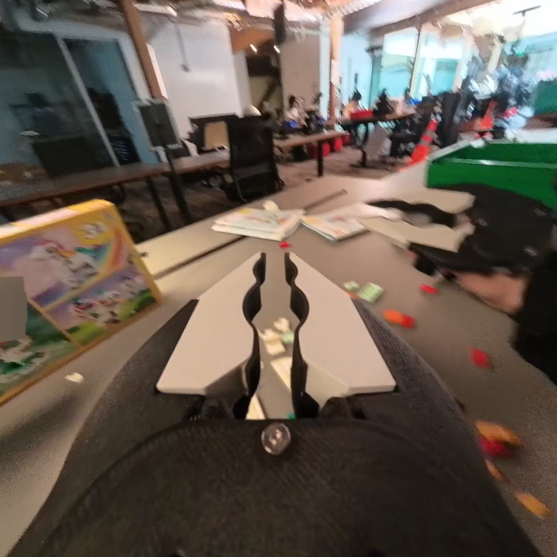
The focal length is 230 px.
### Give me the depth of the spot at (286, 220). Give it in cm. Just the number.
52.4

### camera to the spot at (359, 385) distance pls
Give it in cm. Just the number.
6.4

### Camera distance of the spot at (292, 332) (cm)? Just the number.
26.4

